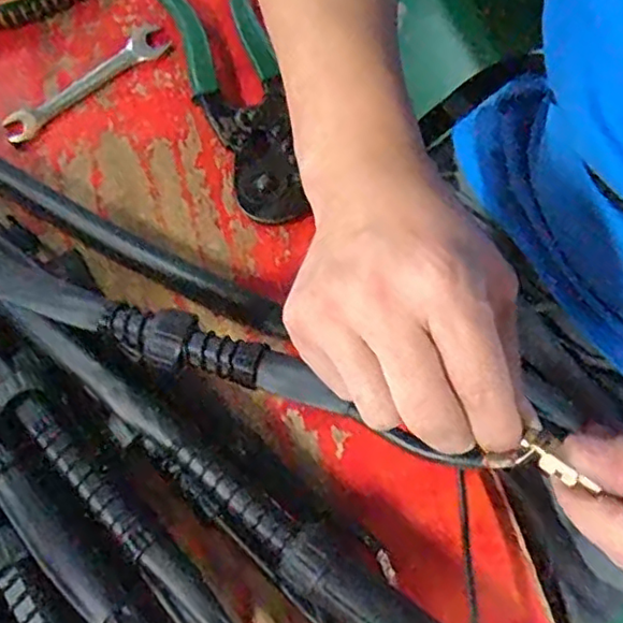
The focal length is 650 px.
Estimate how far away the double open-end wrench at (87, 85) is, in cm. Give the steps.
Opposite edges: (5, 131), (160, 30)
Actual size across the view ~ 13.6 cm
Apparent size = sqrt((160 - 5)**2 + (131 - 30)**2) = 185 px
Distance = focal length * actual size / apparent size = 650 * 13.6 / 185 = 47.8 cm
